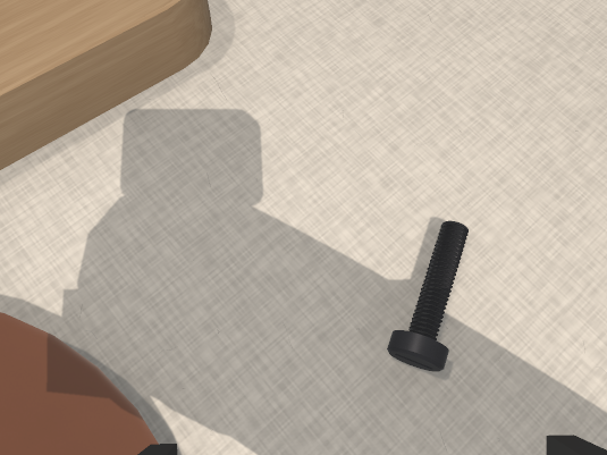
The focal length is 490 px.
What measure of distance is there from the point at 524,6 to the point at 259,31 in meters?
0.15

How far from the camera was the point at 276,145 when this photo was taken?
0.24 metres

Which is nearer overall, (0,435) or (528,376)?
(0,435)

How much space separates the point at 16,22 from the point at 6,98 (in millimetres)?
82

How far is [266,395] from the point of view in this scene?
19.6 cm

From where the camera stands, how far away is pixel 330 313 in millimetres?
209

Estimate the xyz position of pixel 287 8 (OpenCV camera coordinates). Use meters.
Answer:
(-0.009, -0.119, 0.270)

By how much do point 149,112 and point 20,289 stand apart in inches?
3.94

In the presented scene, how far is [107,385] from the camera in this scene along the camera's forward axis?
17.7 cm

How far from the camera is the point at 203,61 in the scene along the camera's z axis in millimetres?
255

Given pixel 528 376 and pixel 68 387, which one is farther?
pixel 528 376

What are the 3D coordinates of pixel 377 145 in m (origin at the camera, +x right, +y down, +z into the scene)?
(0.036, -0.040, 0.240)

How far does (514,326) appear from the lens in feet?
0.69

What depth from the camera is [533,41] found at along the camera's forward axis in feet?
0.88

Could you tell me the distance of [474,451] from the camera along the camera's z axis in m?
0.19

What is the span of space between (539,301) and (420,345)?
6.8 cm
